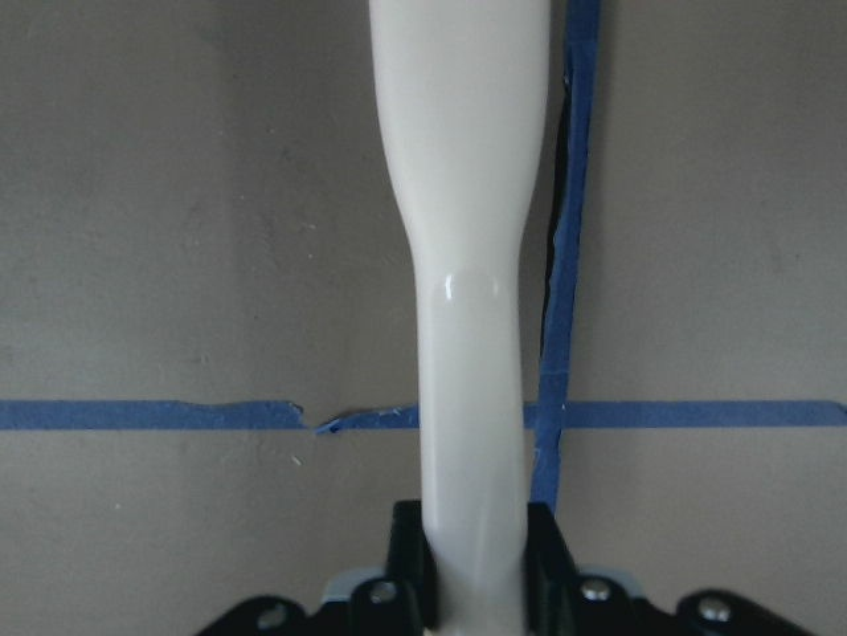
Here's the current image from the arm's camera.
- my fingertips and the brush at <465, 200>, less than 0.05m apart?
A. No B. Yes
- A. No
